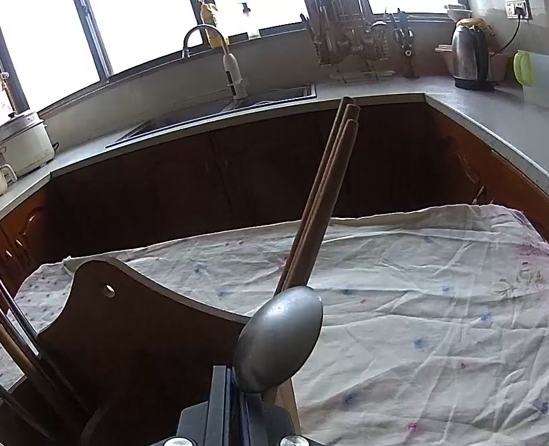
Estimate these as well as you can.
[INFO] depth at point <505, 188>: 0.570 meters.
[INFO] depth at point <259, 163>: 1.173 meters.
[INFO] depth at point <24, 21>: 1.552 meters.
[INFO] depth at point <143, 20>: 1.615 meters.
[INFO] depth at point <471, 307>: 0.301 meters.
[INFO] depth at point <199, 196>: 1.257 meters.
